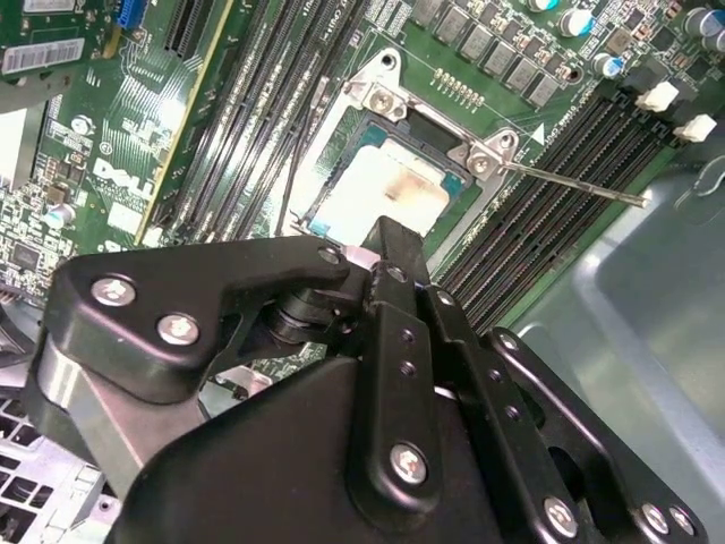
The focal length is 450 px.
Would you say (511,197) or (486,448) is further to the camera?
(511,197)

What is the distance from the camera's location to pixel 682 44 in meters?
0.161

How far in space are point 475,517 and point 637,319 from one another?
13.1 cm

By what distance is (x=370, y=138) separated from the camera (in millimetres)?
176

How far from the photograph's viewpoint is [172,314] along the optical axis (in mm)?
73

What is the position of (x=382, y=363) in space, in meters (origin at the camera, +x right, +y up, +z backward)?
(0.004, -0.017, -0.082)

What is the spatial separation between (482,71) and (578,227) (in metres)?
0.079

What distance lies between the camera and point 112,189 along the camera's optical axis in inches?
7.66

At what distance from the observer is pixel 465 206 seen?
0.635 ft

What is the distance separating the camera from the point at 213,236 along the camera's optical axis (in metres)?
0.201

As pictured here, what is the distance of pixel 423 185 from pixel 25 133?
160mm

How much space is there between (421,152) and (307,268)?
9.4cm

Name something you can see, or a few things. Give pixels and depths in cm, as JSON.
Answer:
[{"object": "cpu", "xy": [381, 187], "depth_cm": 18.3}]

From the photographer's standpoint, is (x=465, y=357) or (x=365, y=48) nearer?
(x=465, y=357)

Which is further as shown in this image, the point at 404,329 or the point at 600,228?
the point at 600,228

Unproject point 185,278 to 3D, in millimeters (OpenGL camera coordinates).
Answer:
(-32, -2, -83)

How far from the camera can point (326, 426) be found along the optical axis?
0.238 ft

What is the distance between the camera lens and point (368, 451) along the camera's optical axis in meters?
0.064
